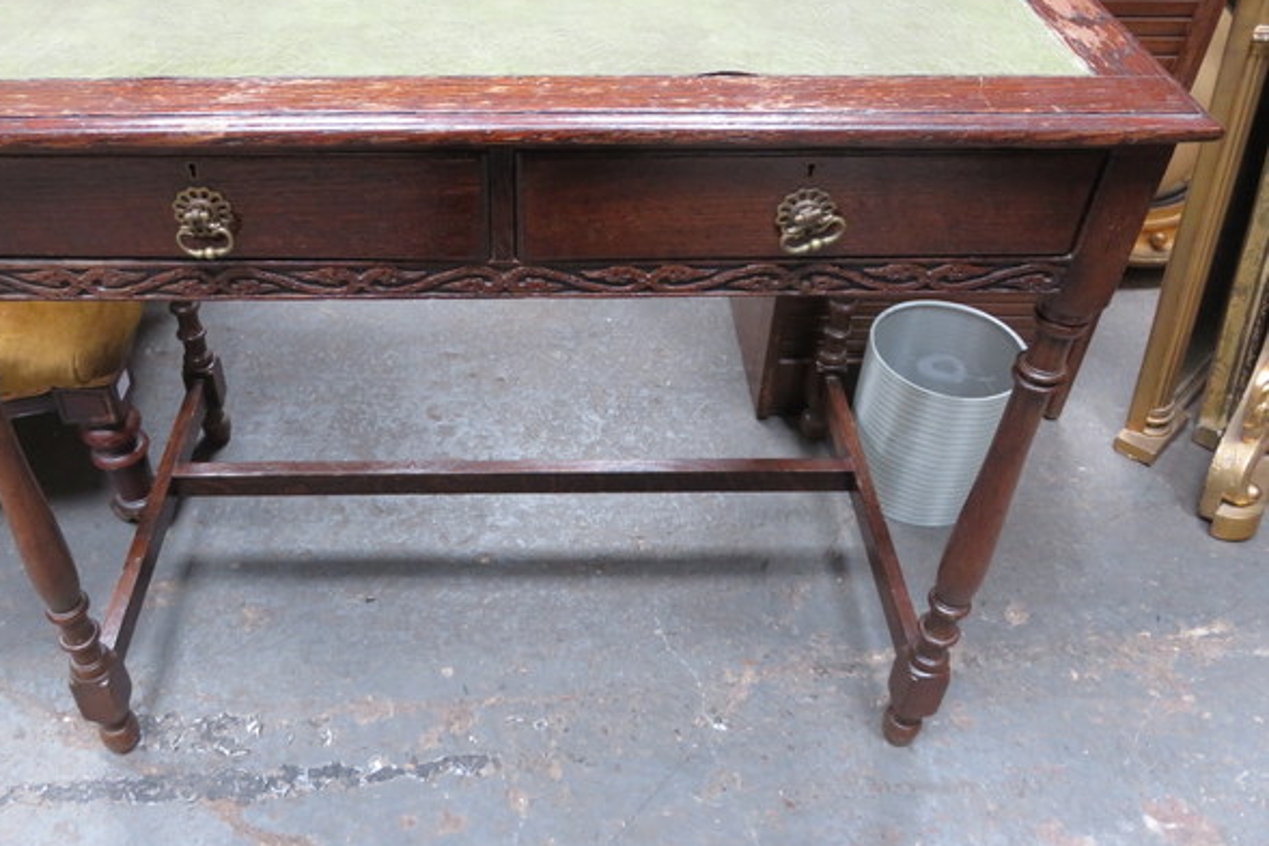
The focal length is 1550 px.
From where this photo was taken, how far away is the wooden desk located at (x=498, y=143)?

43.6 inches.

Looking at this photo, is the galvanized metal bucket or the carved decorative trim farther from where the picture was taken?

That would be the galvanized metal bucket.

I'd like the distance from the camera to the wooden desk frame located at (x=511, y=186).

Maybe 46.0 inches.

